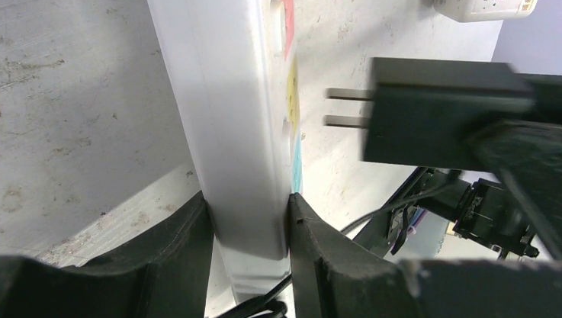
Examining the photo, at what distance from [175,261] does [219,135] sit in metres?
0.04

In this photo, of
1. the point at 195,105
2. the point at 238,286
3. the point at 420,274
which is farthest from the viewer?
the point at 238,286

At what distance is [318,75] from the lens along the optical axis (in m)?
0.22

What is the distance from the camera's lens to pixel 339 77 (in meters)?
0.24

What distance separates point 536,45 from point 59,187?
0.74 metres

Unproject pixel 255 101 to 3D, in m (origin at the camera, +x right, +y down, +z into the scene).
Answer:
(-0.007, -0.016, 0.092)

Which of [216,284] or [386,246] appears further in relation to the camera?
[386,246]

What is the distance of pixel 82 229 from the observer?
0.14 m

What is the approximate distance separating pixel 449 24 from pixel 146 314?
40.9 cm

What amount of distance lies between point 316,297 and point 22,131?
4.36 inches

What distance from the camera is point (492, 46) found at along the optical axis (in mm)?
540

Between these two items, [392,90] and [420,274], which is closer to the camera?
[420,274]

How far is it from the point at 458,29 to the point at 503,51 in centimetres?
32.2

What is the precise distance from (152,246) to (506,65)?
0.435 feet

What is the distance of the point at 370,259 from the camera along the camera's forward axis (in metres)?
0.07

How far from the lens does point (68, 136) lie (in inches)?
4.68

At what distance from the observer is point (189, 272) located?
0.10 m

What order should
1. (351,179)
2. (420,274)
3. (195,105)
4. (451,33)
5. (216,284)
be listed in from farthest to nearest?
(451,33) > (351,179) > (216,284) > (195,105) > (420,274)

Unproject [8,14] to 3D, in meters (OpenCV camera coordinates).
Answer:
(-0.082, -0.044, 0.094)

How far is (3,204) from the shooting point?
4.35 inches

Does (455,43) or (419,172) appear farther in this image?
(419,172)

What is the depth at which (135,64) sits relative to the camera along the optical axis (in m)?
0.13

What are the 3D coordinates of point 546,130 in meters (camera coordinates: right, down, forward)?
(0.082, -0.009, 0.106)
